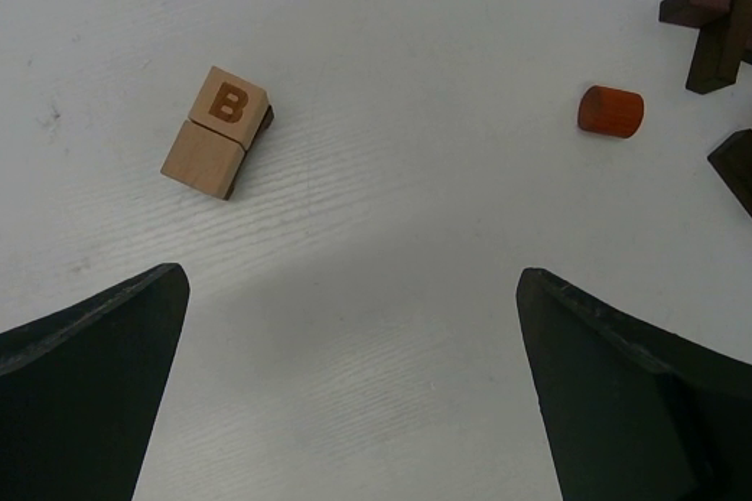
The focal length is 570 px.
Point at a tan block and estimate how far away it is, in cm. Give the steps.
Location: (231, 104)
Edges: (217, 132), (244, 81)
Size in pixels = √((244 - 217)² + (132 - 81)²) = 58 px
True size ≈ 2.9 cm
Distance = focal length · true size / size in pixels = 570 · 2.9 / 58 = 28.5 cm
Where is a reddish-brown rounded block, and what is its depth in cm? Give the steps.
Location: (611, 111)
Edges: (579, 105), (641, 118)
Size in pixels = √((641 - 579)² + (118 - 105)²) = 63 px
True size ≈ 3.7 cm
Distance = focal length · true size / size in pixels = 570 · 3.7 / 63 = 33.5 cm
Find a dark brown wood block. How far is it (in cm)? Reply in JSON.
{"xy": [742, 160], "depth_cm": 36.4}
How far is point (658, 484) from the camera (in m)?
0.08
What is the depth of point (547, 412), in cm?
12.5
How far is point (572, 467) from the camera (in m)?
0.11
